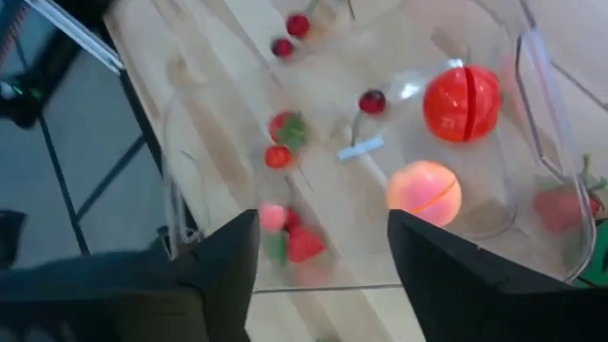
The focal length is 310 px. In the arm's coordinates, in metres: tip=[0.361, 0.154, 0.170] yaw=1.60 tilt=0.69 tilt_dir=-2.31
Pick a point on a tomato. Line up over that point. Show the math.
Tomato: at (463, 101)
Where the gripper would land: (423, 209)
Error right in the picture ≈ 0.036 m
Error up in the picture ≈ 0.073 m
Picture right, in the arm's axes = (cos(yaw), sin(yaw)) = (cos(1.60), sin(1.60)) = (-0.029, 1.000)
Picture up, in the arm's axes = (-sin(yaw), cos(yaw)) = (-1.000, -0.029)
Move = error right · picture right + error up · picture up = 0.036 · (-0.029, 1.000) + 0.073 · (-1.000, -0.029) = (-0.074, 0.034) m
Target = tip + move = (0.361, 0.154) + (-0.074, 0.034) = (0.287, 0.188) m
Length of the move = √((-0.074)² + 0.034²) = 0.081 m
Lined up before moving (within 0.02 m)? 0.081 ≥ 0.02, so no
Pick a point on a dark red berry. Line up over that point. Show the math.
Dark red berry: at (372, 100)
Where the gripper would land: (423, 209)
Error right in the picture ≈ -0.033 m
Error up in the picture ≈ 0.092 m
Picture right, in the arm's axes = (cos(yaw), sin(yaw)) = (cos(1.60), sin(1.60)) = (-0.029, 1.000)
Picture up, in the arm's axes = (-sin(yaw), cos(yaw)) = (-1.000, -0.029)
Move = error right · picture right + error up · picture up = -0.033 · (-0.029, 1.000) + 0.092 · (-1.000, -0.029) = (-0.091, -0.036) m
Target = tip + move = (0.361, 0.154) + (-0.091, -0.036) = (0.270, 0.118) m
Length of the move = √((-0.091)² + (-0.036)²) = 0.098 m
Lined up before moving (within 0.02 m)? 0.098 ≥ 0.02, so no
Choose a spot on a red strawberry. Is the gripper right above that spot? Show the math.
Red strawberry: at (307, 246)
Where the gripper would land: (423, 209)
Error right in the picture ≈ -0.095 m
Error up in the picture ≈ -0.033 m
Picture right, in the arm's axes = (cos(yaw), sin(yaw)) = (cos(1.60), sin(1.60)) = (-0.029, 1.000)
Picture up, in the arm's axes = (-sin(yaw), cos(yaw)) = (-1.000, -0.029)
Move = error right · picture right + error up · picture up = -0.095 · (-0.029, 1.000) + (-0.033) · (-1.000, -0.029) = (0.036, -0.094) m
Target = tip + move = (0.361, 0.154) + (0.036, -0.094) = (0.397, 0.060) m
Length of the move = √(0.036² + (-0.094)²) = 0.101 m
Lined up (within 0.02 m)? 0.101 ≥ 0.02, so no
